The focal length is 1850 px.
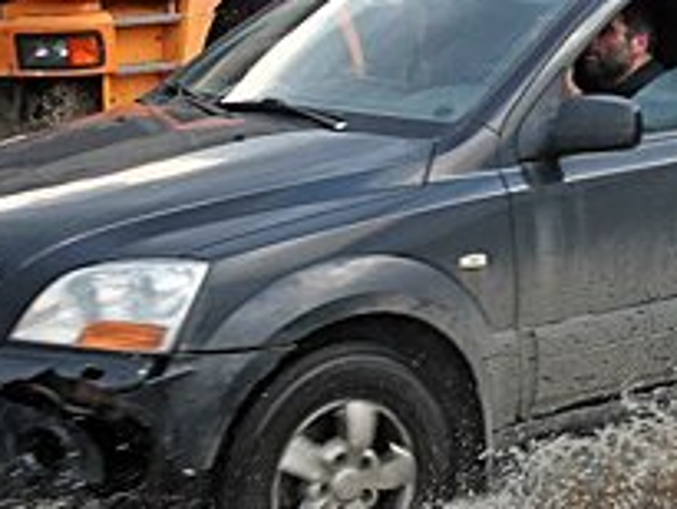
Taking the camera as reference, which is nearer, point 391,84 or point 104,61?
point 391,84

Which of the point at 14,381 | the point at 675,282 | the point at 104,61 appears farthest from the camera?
the point at 104,61

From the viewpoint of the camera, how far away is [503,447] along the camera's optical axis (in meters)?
4.89

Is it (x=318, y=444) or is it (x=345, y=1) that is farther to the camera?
(x=345, y=1)

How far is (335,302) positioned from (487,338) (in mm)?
522

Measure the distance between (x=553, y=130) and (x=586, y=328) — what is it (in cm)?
55

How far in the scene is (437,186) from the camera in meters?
4.70

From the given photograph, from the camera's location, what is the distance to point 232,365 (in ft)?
14.1

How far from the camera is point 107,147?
201 inches

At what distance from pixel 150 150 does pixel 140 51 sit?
18.7ft

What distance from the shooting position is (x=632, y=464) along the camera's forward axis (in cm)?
516

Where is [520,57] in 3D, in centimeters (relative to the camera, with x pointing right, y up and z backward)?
(50, 54, -503)

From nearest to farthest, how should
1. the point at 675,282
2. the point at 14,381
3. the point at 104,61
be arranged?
the point at 14,381 → the point at 675,282 → the point at 104,61

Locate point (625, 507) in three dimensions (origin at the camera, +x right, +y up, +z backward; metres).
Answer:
(0.79, -0.69, -5.09)

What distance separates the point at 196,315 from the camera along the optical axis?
4.31m

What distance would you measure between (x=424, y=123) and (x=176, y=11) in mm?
5935

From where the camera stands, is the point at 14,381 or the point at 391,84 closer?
the point at 14,381

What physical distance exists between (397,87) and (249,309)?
3.57ft

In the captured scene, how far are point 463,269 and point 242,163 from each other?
0.62m

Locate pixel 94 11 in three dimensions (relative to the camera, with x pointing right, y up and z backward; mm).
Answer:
(-1351, 1350, -10383)

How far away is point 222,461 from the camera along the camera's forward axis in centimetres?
436

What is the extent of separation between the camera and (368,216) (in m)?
4.55

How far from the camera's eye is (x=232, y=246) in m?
4.38
